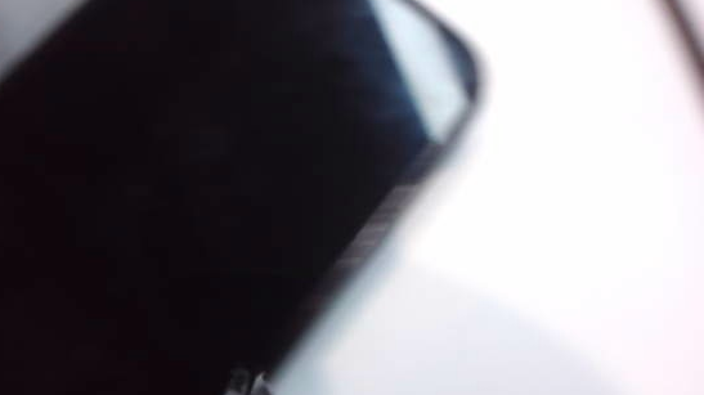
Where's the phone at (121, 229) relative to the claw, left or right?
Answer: left
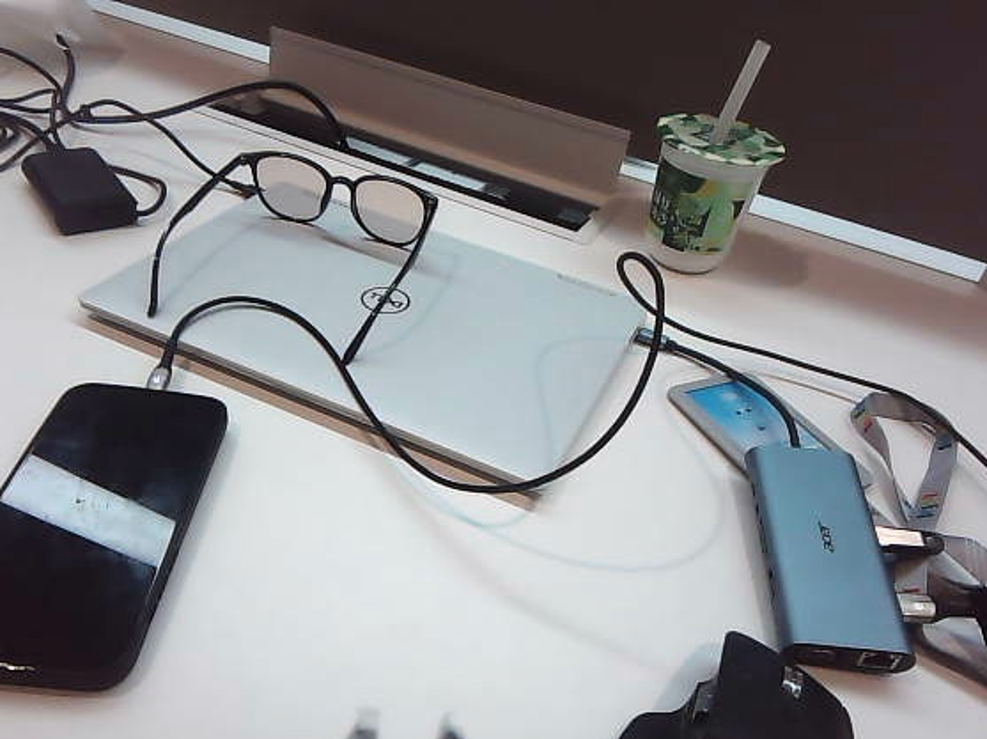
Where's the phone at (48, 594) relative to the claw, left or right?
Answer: left
